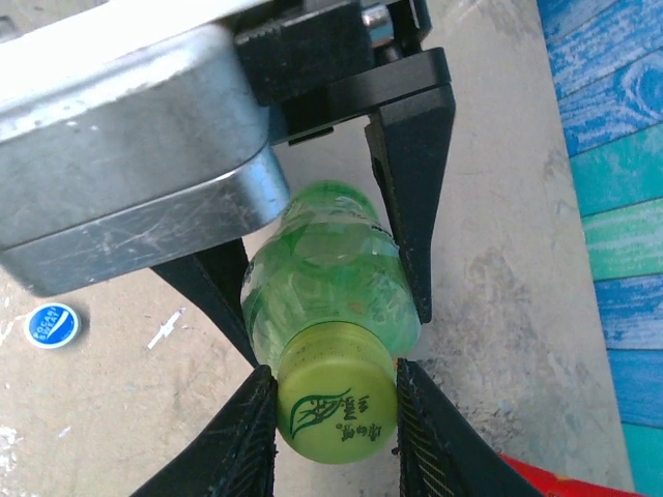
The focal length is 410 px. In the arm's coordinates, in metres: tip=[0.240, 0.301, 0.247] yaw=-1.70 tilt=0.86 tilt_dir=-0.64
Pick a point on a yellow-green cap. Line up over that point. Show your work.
Yellow-green cap: at (337, 377)
Where the gripper would land: (337, 384)
Error right in the picture ~ -0.003 m
Error up in the picture ~ 0.003 m
Picture right, in the arm's axes = (cos(yaw), sin(yaw)) = (cos(-1.70), sin(-1.70)) = (-0.129, -0.992)
Picture up, in the arm's axes = (-sin(yaw), cos(yaw)) = (0.992, -0.129)
Move = error right * picture right + error up * picture up = -0.003 * (-0.129, -0.992) + 0.003 * (0.992, -0.129) = (0.003, 0.003) m
Target = tip + move = (0.240, 0.301) + (0.003, 0.003) = (0.243, 0.304) m
Length of the move = sqrt(0.003**2 + 0.003**2) = 0.004 m
Lined up before moving (within 0.02 m)? 0.004 < 0.02, so yes
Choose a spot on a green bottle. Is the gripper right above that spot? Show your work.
Green bottle: at (327, 304)
Where the gripper would land: (337, 384)
Error right in the picture ~ 0.005 m, after correcting for the viewing angle (in raw pixels, the point is left of the landing spot)
Error up in the picture ~ 0.021 m
Picture right, in the arm's axes = (cos(yaw), sin(yaw)) = (cos(-1.70), sin(-1.70)) = (-0.129, -0.992)
Picture up, in the arm's axes = (-sin(yaw), cos(yaw)) = (0.992, -0.129)
Move = error right * picture right + error up * picture up = 0.005 * (-0.129, -0.992) + 0.021 * (0.992, -0.129) = (0.020, -0.008) m
Target = tip + move = (0.240, 0.301) + (0.020, -0.008) = (0.260, 0.293) m
Length of the move = sqrt(0.020**2 + (-0.008)**2) = 0.022 m
Lined up (within 0.02 m)? 0.022 >= 0.02, so no
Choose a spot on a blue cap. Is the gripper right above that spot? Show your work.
Blue cap: at (52, 325)
Where the gripper would land: (337, 384)
Error right in the picture ~ -0.083 m
Error up in the picture ~ 0.023 m
Picture right, in the arm's axes = (cos(yaw), sin(yaw)) = (cos(-1.70), sin(-1.70)) = (-0.129, -0.992)
Picture up, in the arm's axes = (-sin(yaw), cos(yaw)) = (0.992, -0.129)
Move = error right * picture right + error up * picture up = -0.083 * (-0.129, -0.992) + 0.023 * (0.992, -0.129) = (0.034, 0.079) m
Target = tip + move = (0.240, 0.301) + (0.034, 0.079) = (0.274, 0.380) m
Length of the move = sqrt(0.034**2 + 0.079**2) = 0.086 m
Lined up (within 0.02 m)? 0.086 >= 0.02, so no
